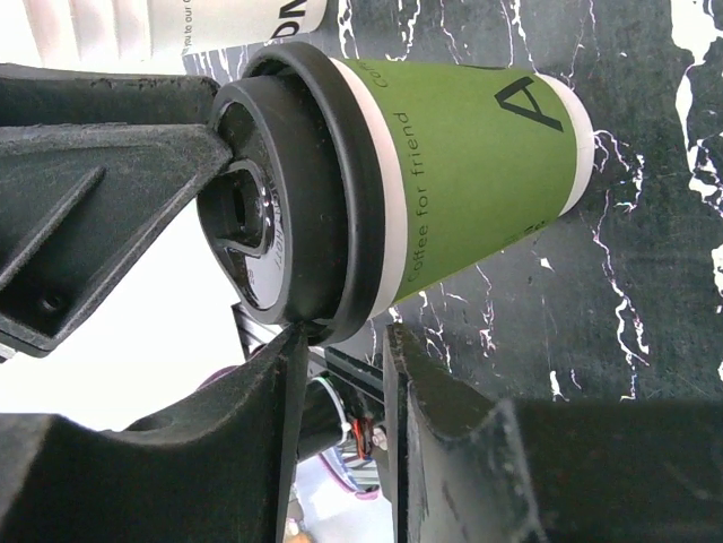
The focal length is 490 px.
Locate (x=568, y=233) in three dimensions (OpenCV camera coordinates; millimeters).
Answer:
(85, -15, 199)

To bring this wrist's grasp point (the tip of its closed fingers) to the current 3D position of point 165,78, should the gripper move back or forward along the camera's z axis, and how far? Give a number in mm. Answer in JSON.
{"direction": "forward", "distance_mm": 24}

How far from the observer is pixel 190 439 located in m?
0.061

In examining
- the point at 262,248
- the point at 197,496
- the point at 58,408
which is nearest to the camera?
the point at 197,496

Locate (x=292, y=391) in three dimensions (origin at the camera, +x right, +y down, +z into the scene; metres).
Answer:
(-0.019, 0.032, 0.132)

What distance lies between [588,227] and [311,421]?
0.980 ft

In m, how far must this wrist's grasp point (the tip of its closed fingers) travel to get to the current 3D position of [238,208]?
0.051

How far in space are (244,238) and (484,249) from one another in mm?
76

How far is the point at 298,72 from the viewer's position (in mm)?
125

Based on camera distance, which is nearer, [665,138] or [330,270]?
[330,270]

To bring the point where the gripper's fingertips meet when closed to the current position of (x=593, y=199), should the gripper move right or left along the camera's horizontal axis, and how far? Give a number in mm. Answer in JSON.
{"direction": "right", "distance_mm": 94}

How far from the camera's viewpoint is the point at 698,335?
0.541 ft

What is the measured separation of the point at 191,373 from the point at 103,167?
23.49 inches

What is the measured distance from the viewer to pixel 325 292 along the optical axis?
5.07 inches

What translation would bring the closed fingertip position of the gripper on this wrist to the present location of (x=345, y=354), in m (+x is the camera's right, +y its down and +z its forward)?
(-0.009, 0.054, 0.283)

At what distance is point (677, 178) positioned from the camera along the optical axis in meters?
0.157

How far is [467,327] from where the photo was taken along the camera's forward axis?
271 mm

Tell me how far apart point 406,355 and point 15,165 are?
0.383ft

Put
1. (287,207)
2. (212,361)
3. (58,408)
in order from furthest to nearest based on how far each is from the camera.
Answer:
(212,361)
(58,408)
(287,207)

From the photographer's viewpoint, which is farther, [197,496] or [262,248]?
[262,248]

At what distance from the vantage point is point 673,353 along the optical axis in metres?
0.174

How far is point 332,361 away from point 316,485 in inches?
9.70

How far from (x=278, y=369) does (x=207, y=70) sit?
1.642 feet

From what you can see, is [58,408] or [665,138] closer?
[665,138]

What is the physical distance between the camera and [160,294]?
2.134 ft

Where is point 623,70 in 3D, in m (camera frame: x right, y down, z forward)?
(0.088, -0.068, 0.163)

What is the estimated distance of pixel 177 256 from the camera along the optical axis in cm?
65.5
